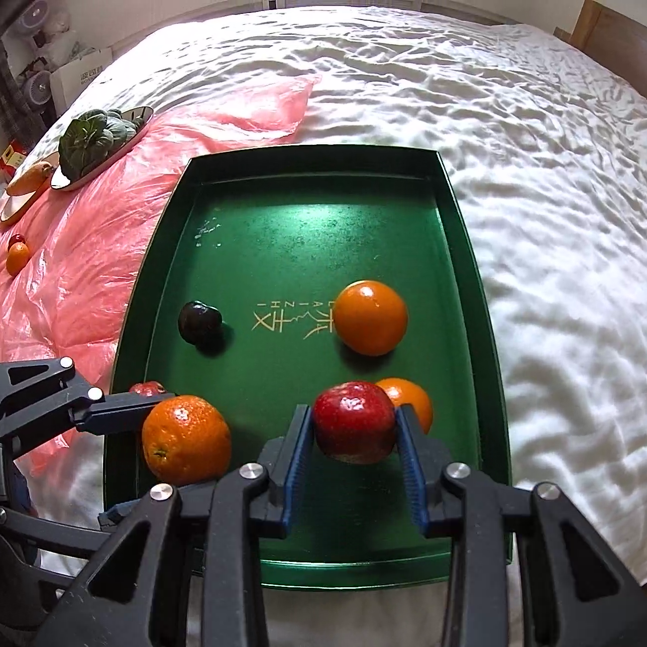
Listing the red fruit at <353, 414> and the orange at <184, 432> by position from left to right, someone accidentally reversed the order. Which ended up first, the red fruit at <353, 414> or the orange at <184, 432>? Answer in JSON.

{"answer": "the red fruit"}

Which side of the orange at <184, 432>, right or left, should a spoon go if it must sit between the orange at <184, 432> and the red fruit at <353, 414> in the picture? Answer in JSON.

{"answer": "right"}

